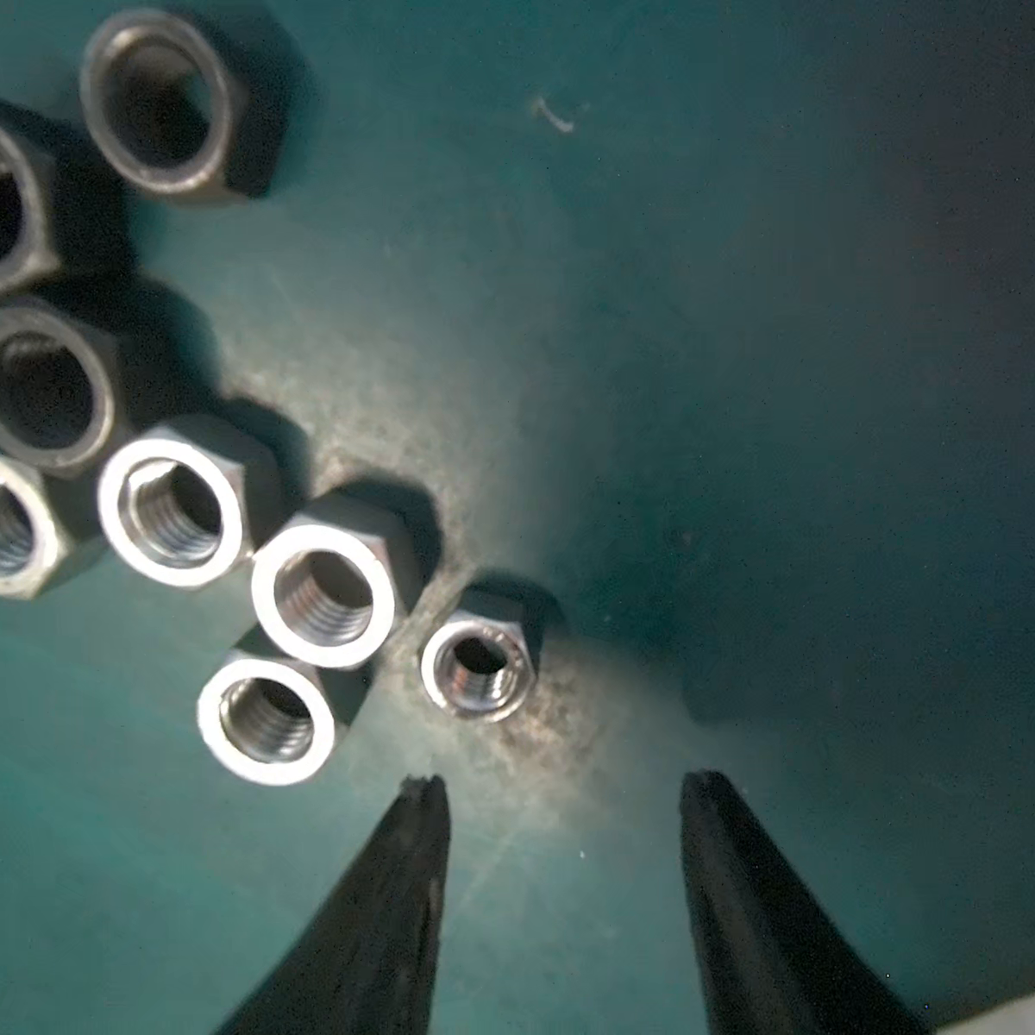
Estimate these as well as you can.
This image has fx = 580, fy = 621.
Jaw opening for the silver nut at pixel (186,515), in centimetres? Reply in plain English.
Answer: In reality, the silver nut at pixel (186,515) is 2.8 centimetres wide.
